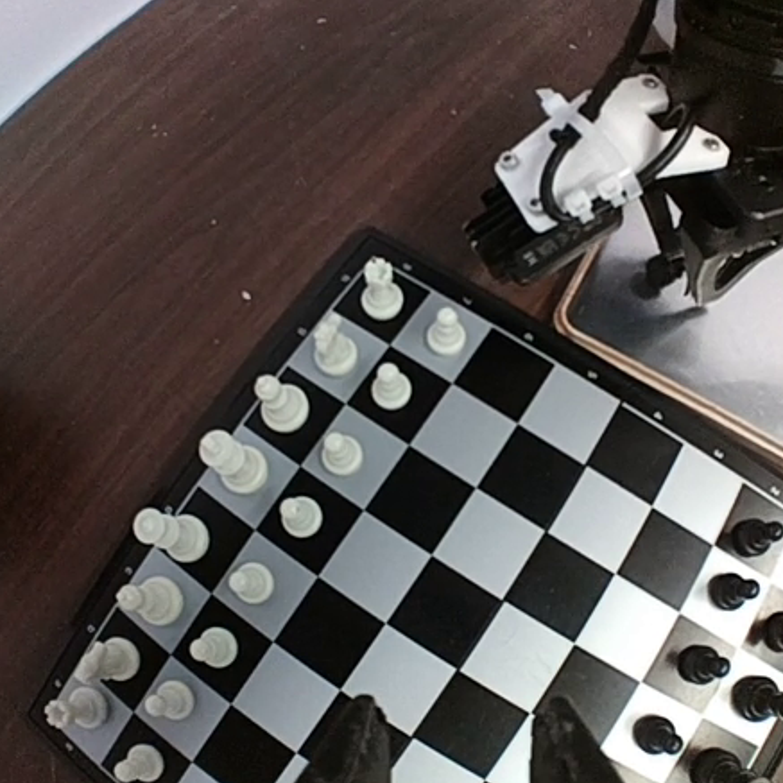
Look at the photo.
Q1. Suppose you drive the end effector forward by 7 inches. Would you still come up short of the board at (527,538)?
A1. Nope.

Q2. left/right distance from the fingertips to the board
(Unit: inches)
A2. right: 1.0

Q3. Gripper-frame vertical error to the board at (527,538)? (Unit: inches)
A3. down: 2.0

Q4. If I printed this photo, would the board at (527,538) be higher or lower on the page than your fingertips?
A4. Higher.

